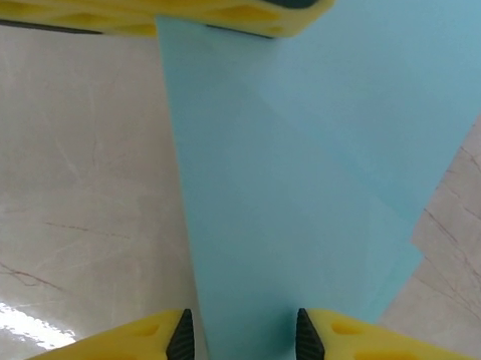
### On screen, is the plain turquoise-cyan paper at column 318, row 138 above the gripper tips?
yes

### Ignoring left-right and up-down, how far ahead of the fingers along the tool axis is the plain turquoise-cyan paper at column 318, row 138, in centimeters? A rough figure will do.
roughly 5 cm

